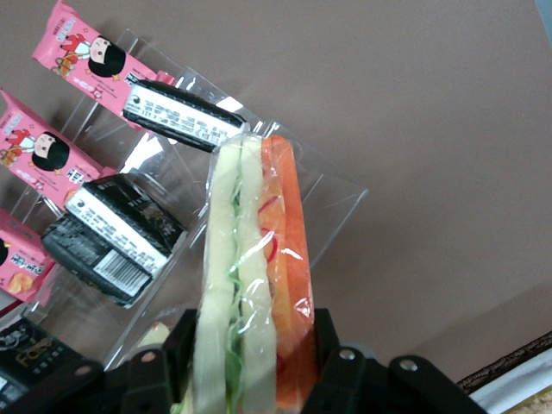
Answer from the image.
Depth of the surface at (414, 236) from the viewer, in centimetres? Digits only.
37.4
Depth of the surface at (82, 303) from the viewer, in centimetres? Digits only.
35.2
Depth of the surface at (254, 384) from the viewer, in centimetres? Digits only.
12.1
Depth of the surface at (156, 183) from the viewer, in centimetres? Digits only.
35.0
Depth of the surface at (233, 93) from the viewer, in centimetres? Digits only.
34.4
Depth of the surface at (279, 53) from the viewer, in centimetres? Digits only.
34.0
